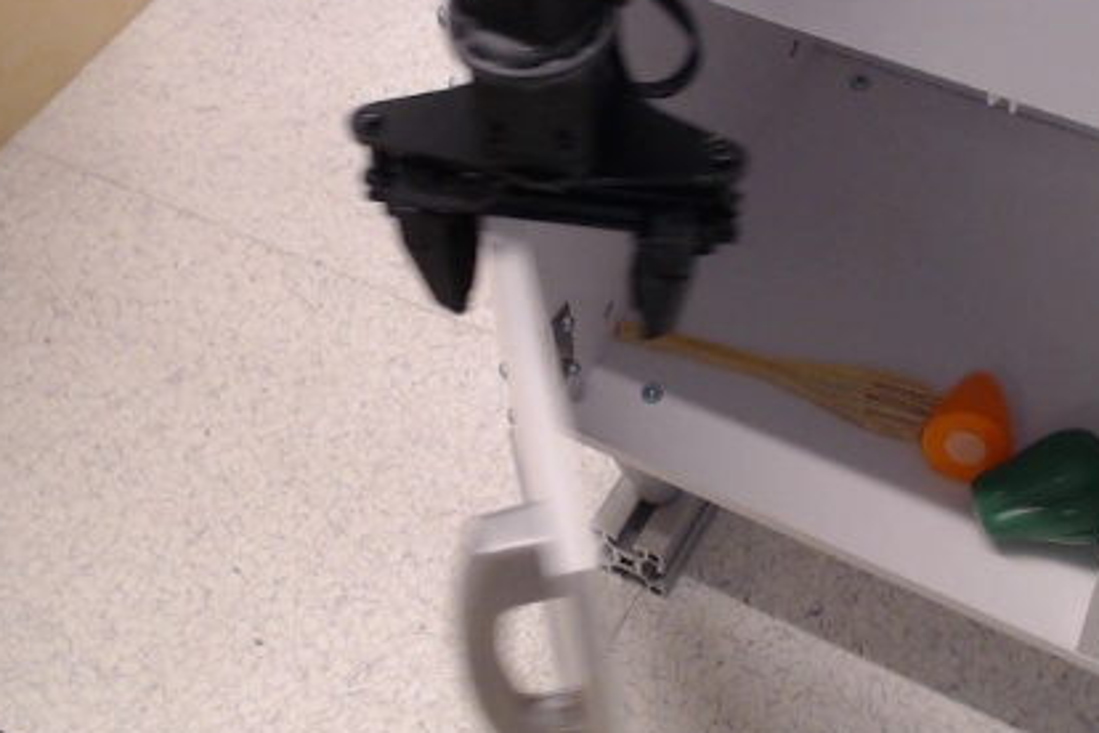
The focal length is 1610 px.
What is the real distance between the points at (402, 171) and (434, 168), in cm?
0.8
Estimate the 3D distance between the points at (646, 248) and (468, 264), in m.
0.067
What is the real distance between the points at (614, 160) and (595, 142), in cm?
0.7
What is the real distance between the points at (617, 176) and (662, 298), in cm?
4.6
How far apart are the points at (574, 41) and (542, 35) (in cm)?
1.0
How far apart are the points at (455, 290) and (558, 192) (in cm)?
4.8
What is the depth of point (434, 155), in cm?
41.6
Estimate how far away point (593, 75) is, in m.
0.395
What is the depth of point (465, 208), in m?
0.437
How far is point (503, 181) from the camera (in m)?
0.432
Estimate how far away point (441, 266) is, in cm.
44.4
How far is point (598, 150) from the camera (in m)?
0.415
